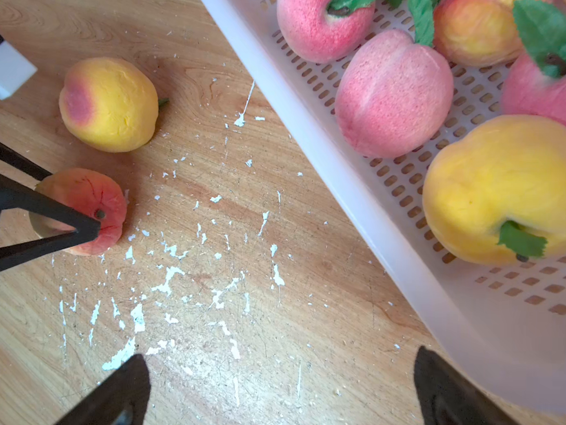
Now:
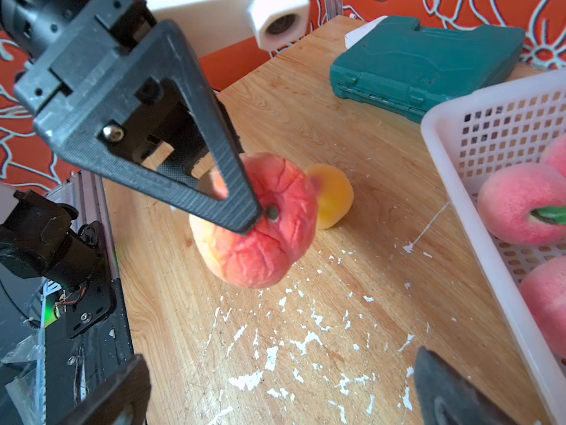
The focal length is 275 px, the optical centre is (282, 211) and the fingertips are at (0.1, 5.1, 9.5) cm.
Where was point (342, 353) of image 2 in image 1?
[207, 269]
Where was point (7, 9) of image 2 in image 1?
out of view
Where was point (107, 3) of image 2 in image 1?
out of view
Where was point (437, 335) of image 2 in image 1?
[289, 198]
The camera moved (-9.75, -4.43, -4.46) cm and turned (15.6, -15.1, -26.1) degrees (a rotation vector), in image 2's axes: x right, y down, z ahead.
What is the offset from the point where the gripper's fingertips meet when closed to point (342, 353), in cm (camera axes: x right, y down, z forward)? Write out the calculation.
Same point in image 1: (207, 269)
Lens distortion: small
With the camera's turn undone = (207, 269) rotated by (-15.6, 15.1, 26.1) degrees = (241, 321)
Parallax in x = 241 − 342 = -101 px
Pixels from centre = 241 − 282 = -41 px
Depth = (focal length × move right − pixels from centre × move ahead) ÷ parallax = (275 × (-9.75) − (-41) × (-4.46)) ÷ (-101) = (-2681.25 − 182.86) ÷ (-101) = -2864.11 ÷ (-101) = 28.4 cm
Right of the camera ≈ 6.2 cm
Down from the camera ≈ 13.7 cm
From the fingertips = (right, down, depth) − fingertips = (6.2, 13.7, 28.4) − (0.1, 5.1, 9.5) = (6.1, 8.6, 18.9) cm
Between the fingers? no
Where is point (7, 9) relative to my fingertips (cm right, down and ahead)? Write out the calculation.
Same point in image 1: out of view, so can't triangulate
Estimated depth ≈ 13.2 cm
Right of the camera ≈ -13.3 cm
Down from the camera ≈ -9.1 cm
From the fingertips = (right, down, depth) − fingertips = (-13.3, -9.1, 13.2) − (0.1, 5.1, 9.5) = (-13.4, -14.2, 3.7) cm
Between the fingers? no
